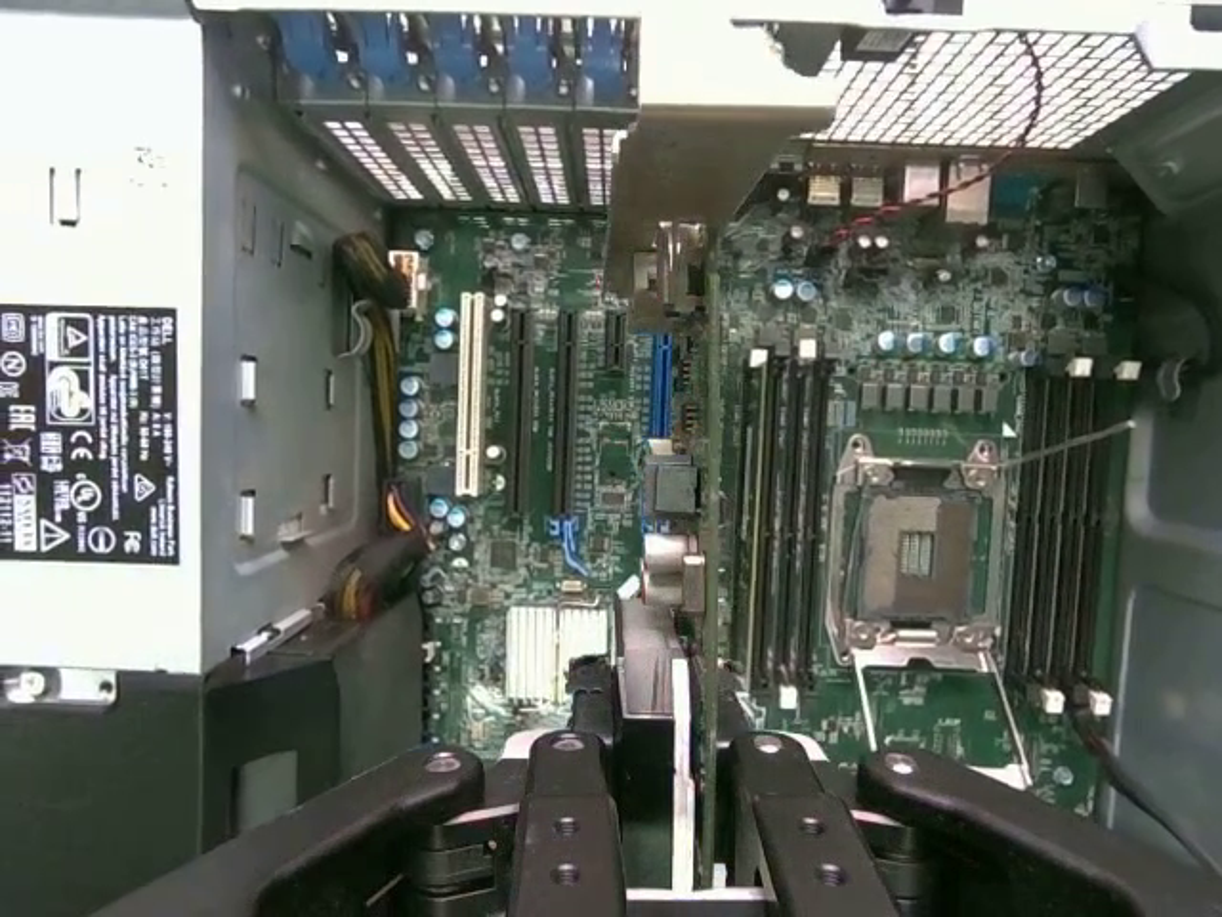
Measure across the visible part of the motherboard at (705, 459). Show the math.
Actual span ≈ 31.7 cm
Opposite edges: (399, 432), (1118, 497)
Span in pixels = √((1118 - 399)² + (497 - 432)²) = 722 px
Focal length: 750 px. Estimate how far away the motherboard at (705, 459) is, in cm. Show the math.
Depth = focal length × actual span / span in pixels = 750 × 31.7 / 722 = 32.9 cm
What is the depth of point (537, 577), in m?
0.33
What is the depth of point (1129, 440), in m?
0.33
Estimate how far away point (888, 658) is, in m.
0.32
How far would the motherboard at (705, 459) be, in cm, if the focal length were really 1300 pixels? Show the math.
Depth = focal length × actual span / span in pixels = 1300 × 31.7 / 722 = 57.1 cm
